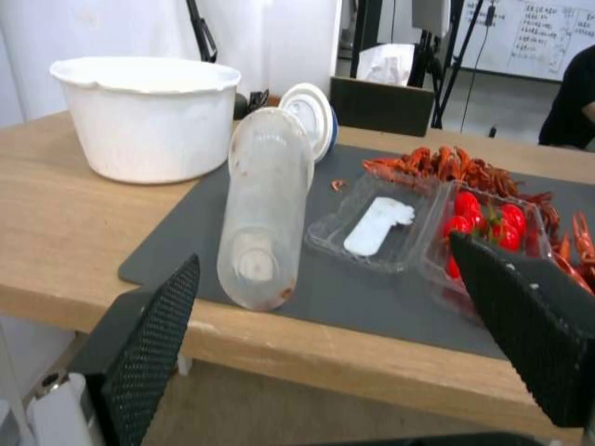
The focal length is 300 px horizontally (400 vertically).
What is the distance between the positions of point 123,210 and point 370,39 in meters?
0.810

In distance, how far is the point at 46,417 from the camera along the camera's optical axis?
59 millimetres

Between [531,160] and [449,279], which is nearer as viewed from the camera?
[449,279]

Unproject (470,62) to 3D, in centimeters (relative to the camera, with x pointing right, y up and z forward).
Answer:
(141.9, 100.0, 244.2)

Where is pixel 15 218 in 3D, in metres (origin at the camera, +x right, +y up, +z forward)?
(-0.286, 0.006, 0.306)

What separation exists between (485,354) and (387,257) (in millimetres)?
103

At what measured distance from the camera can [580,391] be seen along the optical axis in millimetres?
68

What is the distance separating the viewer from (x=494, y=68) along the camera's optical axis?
2426 mm

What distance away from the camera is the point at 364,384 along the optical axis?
0.688 feet

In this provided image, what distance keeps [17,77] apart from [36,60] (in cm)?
8.7

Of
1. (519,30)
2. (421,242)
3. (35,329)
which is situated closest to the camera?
(421,242)

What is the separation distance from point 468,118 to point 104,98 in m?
3.095

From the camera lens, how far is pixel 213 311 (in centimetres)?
23.2

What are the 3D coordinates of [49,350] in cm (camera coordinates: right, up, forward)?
(-92.7, -35.0, 112.5)

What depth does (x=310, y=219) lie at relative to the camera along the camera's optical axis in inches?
13.91

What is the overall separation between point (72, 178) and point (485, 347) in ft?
1.544

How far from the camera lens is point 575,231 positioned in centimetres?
32.9

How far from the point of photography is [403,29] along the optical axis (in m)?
2.396

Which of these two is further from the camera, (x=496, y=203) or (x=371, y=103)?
(x=371, y=103)

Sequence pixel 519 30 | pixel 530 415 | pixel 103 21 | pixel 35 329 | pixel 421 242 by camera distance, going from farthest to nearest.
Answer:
pixel 519 30, pixel 35 329, pixel 103 21, pixel 421 242, pixel 530 415

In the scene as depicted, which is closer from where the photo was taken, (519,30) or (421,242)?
(421,242)

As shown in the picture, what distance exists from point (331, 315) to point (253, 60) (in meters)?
0.710

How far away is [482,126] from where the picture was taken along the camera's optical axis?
9.082 feet
